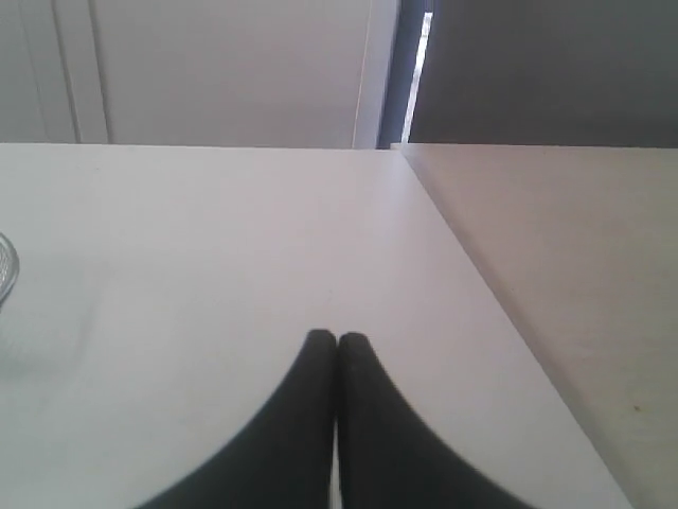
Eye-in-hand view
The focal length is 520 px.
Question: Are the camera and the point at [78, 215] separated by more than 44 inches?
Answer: No

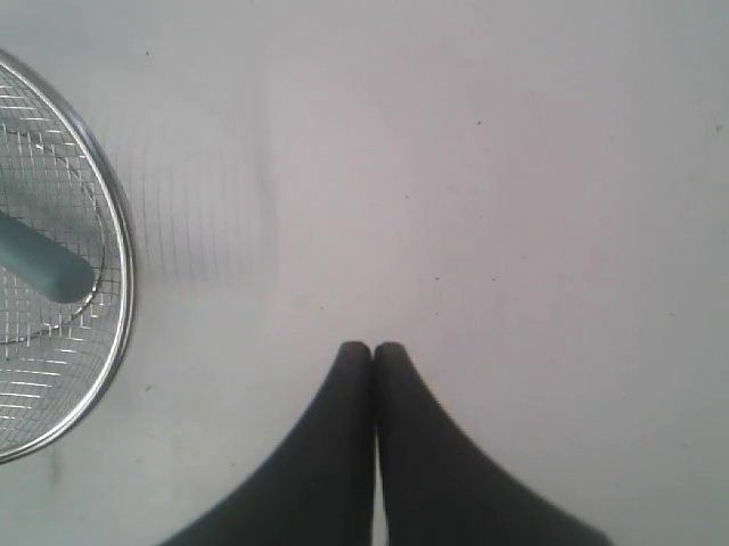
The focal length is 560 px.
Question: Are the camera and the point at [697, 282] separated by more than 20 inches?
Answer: No

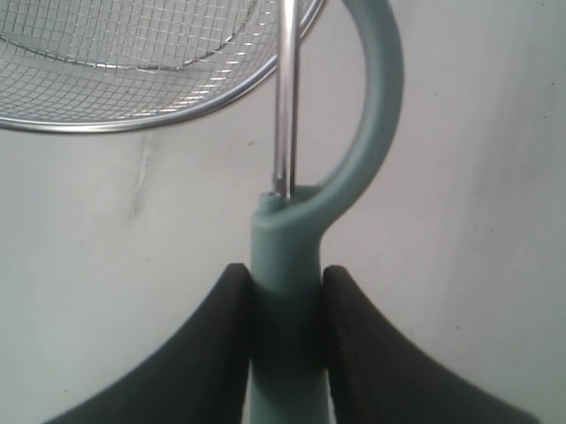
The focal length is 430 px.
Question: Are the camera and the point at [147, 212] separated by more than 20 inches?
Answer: No

